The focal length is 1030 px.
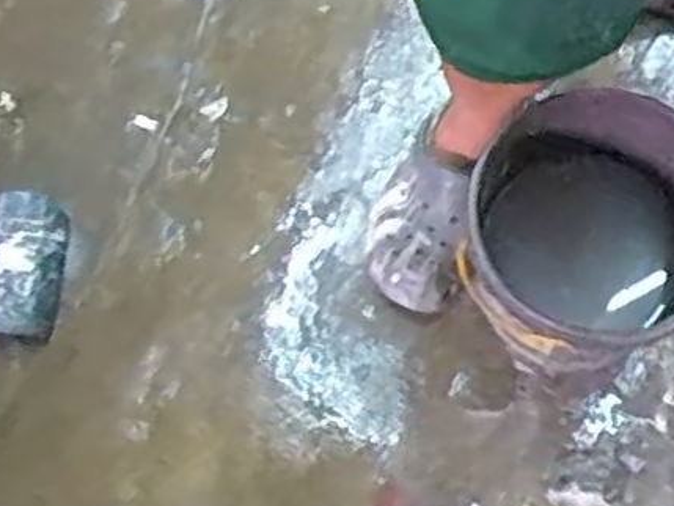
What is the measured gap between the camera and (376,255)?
3.504 ft

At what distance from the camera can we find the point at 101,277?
3.775 feet

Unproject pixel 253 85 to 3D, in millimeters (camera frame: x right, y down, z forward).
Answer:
(-96, -193, 1194)

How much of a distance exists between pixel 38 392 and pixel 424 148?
47.4cm

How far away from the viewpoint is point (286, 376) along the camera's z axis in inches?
43.07

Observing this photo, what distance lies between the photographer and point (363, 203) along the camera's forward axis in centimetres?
116.8

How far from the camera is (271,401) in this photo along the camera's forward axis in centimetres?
108.2

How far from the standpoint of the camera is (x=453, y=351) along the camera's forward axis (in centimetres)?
109.2

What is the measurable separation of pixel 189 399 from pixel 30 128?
0.380 m

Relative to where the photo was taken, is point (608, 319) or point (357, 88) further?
point (357, 88)

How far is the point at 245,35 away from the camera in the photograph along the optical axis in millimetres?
1217

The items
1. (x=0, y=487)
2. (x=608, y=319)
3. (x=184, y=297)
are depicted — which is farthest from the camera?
(x=184, y=297)

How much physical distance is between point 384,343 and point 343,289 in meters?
0.074

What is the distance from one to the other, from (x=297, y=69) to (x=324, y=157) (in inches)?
4.37

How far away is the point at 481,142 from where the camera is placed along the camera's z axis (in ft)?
3.427

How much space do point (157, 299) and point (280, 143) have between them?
22.4cm

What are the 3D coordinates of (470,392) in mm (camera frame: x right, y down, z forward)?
(139, 145, 1072)

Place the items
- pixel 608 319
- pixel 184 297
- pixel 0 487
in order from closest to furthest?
pixel 608 319 → pixel 0 487 → pixel 184 297

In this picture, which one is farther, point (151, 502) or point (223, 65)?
point (223, 65)

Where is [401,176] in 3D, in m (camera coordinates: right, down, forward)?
(0.069, -0.081, 1.098)

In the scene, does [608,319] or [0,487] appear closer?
[608,319]

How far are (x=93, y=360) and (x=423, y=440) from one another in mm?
356

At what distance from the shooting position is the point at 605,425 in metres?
1.052
